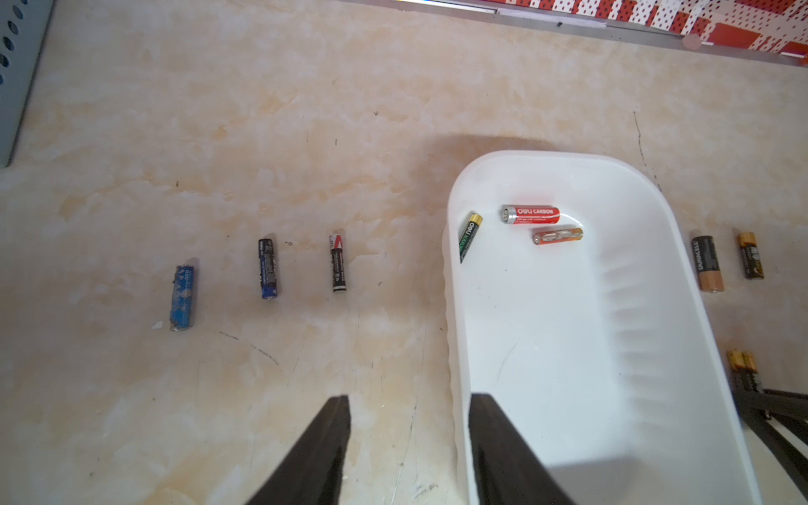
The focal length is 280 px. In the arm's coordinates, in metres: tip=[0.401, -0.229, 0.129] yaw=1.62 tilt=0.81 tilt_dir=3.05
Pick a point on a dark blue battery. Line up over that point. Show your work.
Dark blue battery: pixel (183, 277)
Going straight down, the gripper lands at: (384, 379)
Error right in the image ≈ -0.145 m
Error up in the image ≈ 0.065 m
Image right, in the arm's axes = (cos(yaw), sin(yaw)) = (cos(1.62), sin(1.62)) = (-0.049, 0.999)
Image up, in the arm's axes = (-sin(yaw), cos(yaw)) = (-0.999, -0.049)
Move = error right * image right + error up * image up = -0.145 * (-0.049, 0.999) + 0.065 * (-0.999, -0.049) = (-0.058, -0.148) m
Goal = tip + move = (0.401, -0.229) + (-0.058, -0.148) = (0.343, -0.377) m
Distance to move = sqrt((-0.058)^2 + (-0.148)^2) = 0.159 m
Lined up to begin with (within 0.02 m)? 0.159 >= 0.02, so no
